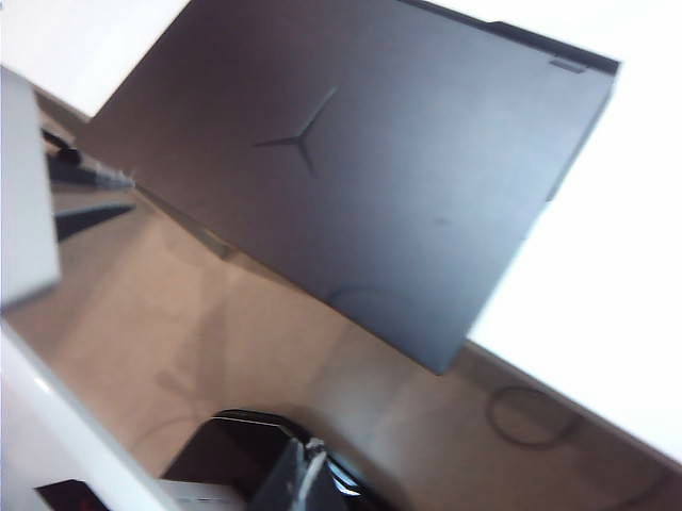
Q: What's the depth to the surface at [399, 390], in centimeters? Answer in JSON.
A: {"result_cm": 102.7}
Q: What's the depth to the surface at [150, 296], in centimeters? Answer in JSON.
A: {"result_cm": 121.0}
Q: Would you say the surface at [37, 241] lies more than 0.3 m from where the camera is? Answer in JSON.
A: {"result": false}
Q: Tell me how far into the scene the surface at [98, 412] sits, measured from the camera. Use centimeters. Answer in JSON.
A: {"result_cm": 113.8}
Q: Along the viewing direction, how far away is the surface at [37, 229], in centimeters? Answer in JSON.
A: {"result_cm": 12.4}
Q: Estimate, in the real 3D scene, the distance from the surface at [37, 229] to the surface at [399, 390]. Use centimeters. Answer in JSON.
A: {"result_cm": 96.9}
